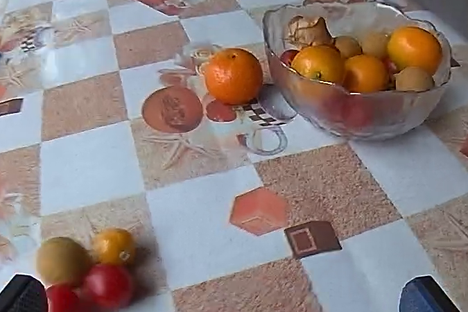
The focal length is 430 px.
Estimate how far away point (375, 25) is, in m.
0.296
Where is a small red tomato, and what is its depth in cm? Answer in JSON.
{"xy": [108, 287], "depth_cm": 17.9}
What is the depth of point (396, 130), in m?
0.242
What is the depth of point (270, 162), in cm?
25.1
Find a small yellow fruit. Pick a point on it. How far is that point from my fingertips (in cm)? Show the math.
Where the fingertips would meet: at (222, 267), depth ≈ 13.1 cm
Small yellow fruit: at (112, 246), depth ≈ 19.5 cm
Forward = object depth − fingertip depth = 19.5 − 13.1 = 6.4 cm
Right of the fingertips ≈ -5.2 cm
Down from the fingertips ≈ 0.8 cm
Straight-line distance = √(forward² + right² + down²) = √(6.4² + (-5.2)² + 0.8²) = 8.3 cm
